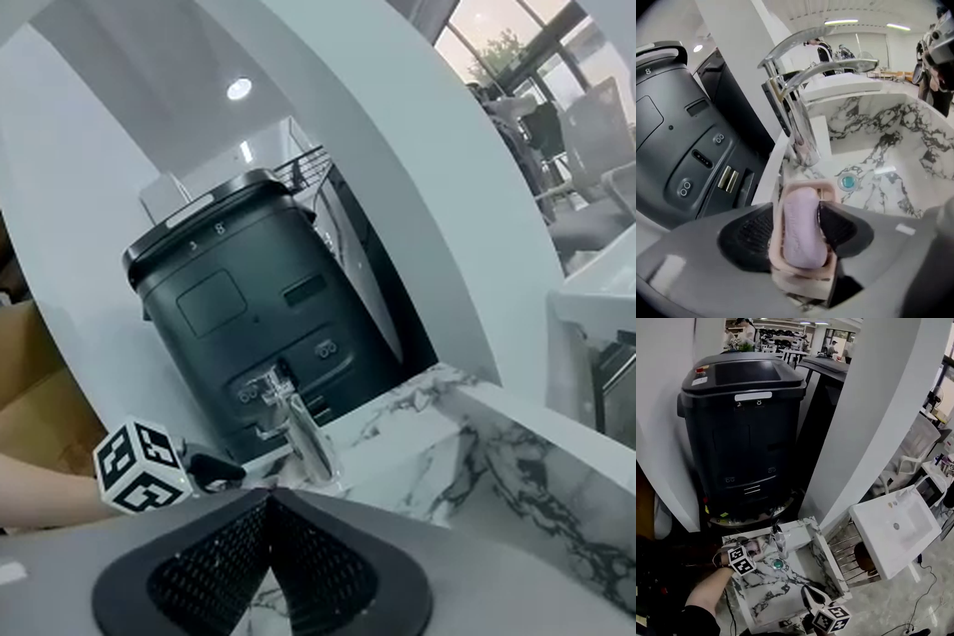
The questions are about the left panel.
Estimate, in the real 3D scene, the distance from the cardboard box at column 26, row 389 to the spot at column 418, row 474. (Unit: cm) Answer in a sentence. In the real scene, the cardboard box at column 26, row 389 and the spot at column 418, row 474 are separated by 92.2 cm, point to point.
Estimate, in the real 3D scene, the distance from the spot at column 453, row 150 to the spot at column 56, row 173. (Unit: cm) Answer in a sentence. In the real scene, the spot at column 453, row 150 and the spot at column 56, row 173 are separated by 127.0 cm, point to point.
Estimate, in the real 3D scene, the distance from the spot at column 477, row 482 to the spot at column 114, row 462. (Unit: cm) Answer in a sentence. In the real scene, the spot at column 477, row 482 and the spot at column 114, row 462 are separated by 42.7 cm, point to point.
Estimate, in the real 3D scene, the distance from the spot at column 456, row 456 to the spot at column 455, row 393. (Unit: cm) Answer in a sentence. In the real scene, the spot at column 456, row 456 and the spot at column 455, row 393 are separated by 7.9 cm, point to point.
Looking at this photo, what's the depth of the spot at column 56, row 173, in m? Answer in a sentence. The spot at column 56, row 173 appears at a camera distance of 0.732 m.
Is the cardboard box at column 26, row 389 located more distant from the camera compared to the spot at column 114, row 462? Yes
